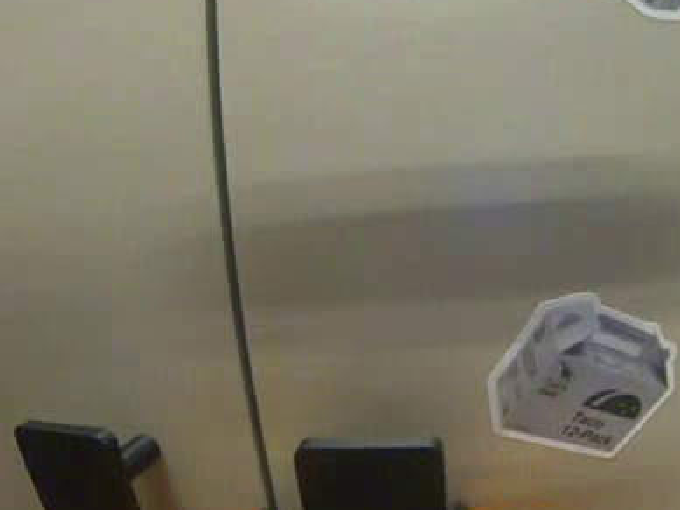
Prompt: Quick one: depth of the surface at x=388, y=474? Report lengths in centimeters. Reply in plain English.
Response: The depth is 10.4 cm.

Prompt: Give me the range from the camera to the surface at x=263, y=208. Report lengths in centimeters. Reply in plain English.
Response: 13.7 cm.

Prompt: Based on this photo, what's the distance between the surface at x=530, y=491 and the surface at x=254, y=418? Report lengths in centimeters. Reply in plain English.
Response: Looks like 7.9 cm.

Prompt: Quick one: depth of the surface at x=355, y=151? Report lengths in centimeters. Reply in plain English.
Response: 13.1 cm.

